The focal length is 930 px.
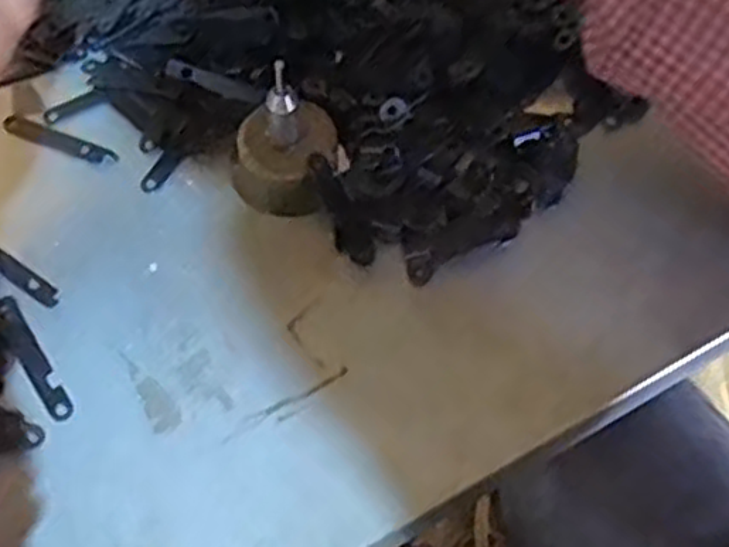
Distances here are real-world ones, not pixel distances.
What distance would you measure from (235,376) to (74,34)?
0.591 ft

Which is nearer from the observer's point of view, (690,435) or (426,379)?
(426,379)

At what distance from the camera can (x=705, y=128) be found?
31.9cm

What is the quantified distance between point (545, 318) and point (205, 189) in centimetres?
14.7

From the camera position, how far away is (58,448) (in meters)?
0.330

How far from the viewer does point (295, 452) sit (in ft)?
1.089

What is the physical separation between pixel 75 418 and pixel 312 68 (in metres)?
0.174

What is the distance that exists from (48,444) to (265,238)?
114 millimetres

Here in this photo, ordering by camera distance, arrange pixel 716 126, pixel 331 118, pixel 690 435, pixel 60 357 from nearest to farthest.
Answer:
pixel 716 126 < pixel 60 357 < pixel 331 118 < pixel 690 435

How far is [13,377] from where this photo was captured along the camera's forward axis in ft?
1.117

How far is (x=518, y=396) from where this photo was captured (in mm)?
341

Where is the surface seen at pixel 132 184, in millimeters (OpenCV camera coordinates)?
(-97, -37, 384)

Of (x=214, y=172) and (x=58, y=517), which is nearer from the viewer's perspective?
(x=58, y=517)

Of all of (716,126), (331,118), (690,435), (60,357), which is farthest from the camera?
(690,435)

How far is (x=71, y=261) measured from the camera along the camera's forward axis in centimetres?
36.7

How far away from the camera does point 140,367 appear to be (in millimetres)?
347

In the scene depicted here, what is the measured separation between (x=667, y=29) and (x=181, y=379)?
0.207m

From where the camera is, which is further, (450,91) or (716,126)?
(450,91)

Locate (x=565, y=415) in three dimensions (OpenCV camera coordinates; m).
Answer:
(0.072, 0.051, 0.339)

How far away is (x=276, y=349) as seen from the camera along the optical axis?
13.81 inches

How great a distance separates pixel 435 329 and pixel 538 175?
8.0 cm

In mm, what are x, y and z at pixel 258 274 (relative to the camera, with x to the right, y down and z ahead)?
(-42, 0, 367)

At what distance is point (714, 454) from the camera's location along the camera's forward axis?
54.8 cm
